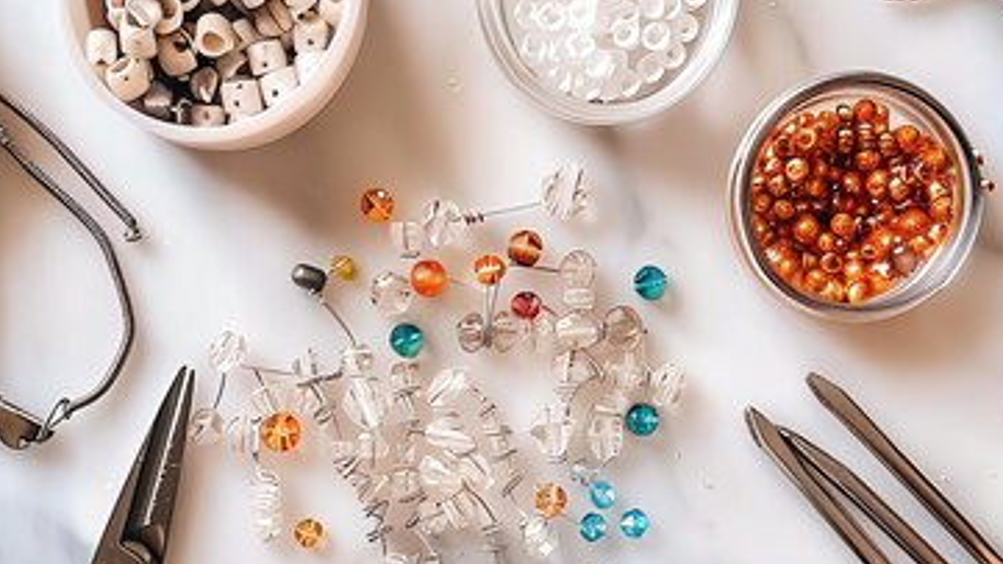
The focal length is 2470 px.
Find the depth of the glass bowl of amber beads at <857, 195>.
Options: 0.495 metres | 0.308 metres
0.495 metres
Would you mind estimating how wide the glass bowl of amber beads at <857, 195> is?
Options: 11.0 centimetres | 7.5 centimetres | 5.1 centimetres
5.1 centimetres
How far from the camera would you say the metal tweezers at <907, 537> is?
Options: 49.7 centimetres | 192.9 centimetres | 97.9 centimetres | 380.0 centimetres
49.7 centimetres
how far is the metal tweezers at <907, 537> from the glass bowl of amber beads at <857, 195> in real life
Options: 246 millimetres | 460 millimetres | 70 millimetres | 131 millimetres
70 millimetres
